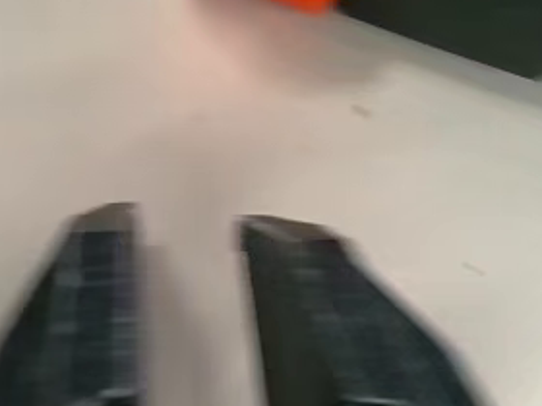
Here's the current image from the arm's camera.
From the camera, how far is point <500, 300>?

5.3 inches

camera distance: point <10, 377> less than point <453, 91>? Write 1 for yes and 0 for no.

1

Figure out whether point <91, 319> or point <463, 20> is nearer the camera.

Point <91, 319>

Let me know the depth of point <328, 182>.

5.4 inches

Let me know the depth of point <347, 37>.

5.7 inches

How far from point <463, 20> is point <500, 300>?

1.8 inches

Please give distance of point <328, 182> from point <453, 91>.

1.2 inches

